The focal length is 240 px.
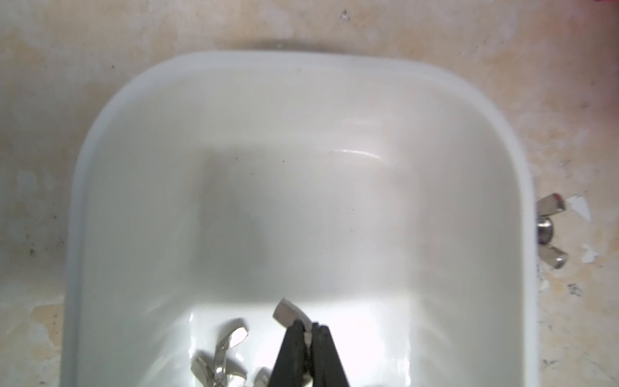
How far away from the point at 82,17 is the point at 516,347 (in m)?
0.271

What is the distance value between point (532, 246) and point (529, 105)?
0.116 metres

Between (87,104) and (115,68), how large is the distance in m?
0.026

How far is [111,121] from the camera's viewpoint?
0.084m

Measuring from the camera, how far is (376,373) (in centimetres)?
14.1

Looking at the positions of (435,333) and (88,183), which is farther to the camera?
(435,333)

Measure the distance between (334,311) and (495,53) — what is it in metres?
0.183

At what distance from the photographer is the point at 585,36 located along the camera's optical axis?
0.157 m

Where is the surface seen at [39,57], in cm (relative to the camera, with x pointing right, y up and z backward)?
(-16.0, 7.6, -14.9)

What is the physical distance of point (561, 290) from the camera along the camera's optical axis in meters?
0.148

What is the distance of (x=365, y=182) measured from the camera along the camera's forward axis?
0.148 m

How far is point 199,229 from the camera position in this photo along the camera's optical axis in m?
0.144

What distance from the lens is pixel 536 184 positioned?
150 mm

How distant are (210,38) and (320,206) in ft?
0.387

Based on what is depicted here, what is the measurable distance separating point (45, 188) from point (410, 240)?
0.218m

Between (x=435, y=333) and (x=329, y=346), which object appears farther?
(x=435, y=333)

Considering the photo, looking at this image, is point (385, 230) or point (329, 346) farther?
point (385, 230)

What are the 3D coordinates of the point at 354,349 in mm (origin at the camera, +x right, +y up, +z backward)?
(27, -86, -142)

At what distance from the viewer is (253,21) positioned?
15.4 centimetres

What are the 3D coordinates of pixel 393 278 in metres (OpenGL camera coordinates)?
(0.051, -0.048, -0.145)

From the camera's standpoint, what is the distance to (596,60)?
15.6 cm
